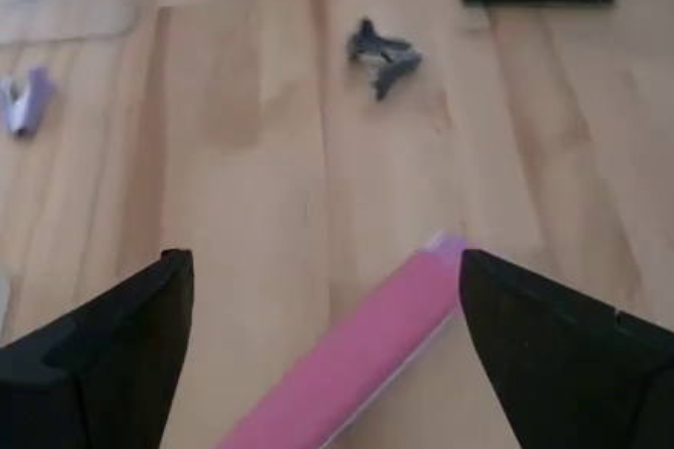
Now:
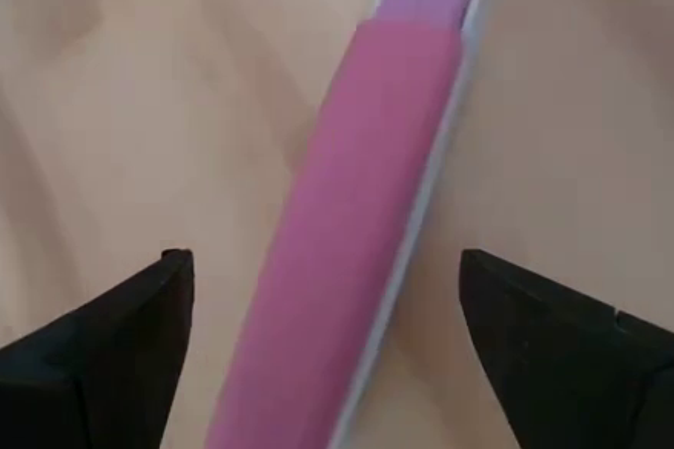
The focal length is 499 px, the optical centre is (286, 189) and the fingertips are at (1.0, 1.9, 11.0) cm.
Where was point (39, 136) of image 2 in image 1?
[175, 189]
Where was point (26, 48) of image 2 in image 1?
[198, 131]
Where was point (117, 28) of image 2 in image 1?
[261, 157]
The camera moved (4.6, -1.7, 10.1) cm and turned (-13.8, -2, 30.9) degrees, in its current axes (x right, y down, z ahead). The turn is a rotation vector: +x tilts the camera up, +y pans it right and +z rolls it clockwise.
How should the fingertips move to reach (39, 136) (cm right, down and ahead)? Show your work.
Match in image 1: (175, 189)
Lens distortion: small
Corrected for the turn = (175, 189) rotated by (13.8, 2, -30.9) degrees = (175, 127)
Disparity in x = 175 - 39 = 136 px
Pixels from centre = 175 - 286 = -111 px
Depth = (focal length * move right - pixels from centre * move ahead) / disparity = (499 * 4.6 - (-111) * 10.1) / 136 = (2295.4 - (-1121.1)) / 136 = 3416.5 / 136 = 25.1 cm
Right of the camera ≈ -12.6 cm
Down from the camera ≈ -2.7 cm
Offset = (right, down, depth) - fingertips = (-12.6, -2.7, 25.1) - (1.0, 1.9, 11.0) = (-13.6, -4.6, 14.1) cm
Between the fingers? no
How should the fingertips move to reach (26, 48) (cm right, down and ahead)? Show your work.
Match in image 1: (198, 131)
Lens distortion: small
Corrected for the turn = (198, 131) rotated by (13.8, 2, -30.9) degrees = (161, 63)
Disparity in x = 161 - 26 = 135 px
Pixels from centre = 161 - 286 = -125 px
Depth = (focal length * move right - pixels from centre * move ahead) / disparity = (499 * 4.6 - (-125) * 10.1) / 135 = (2295.4 - (-1262.5)) / 135 = 3557.9 / 135 = 26.4 cm
Right of the camera = (x - centre x) * depth / focal length = (26 - 286) * 26.4 / 499 = -13.8 cm
Down from the camera = (y - centre y) * depth / focal length = (48 - 189) * 26.4 / 499 = -7.5 cm
Offset = (right, down, depth) - fingertips = (-13.8, -7.5, 26.4) - (1.0, 1.9, 11.0) = (-14.8, -9.4, 15.4) cm
Between the fingers? no
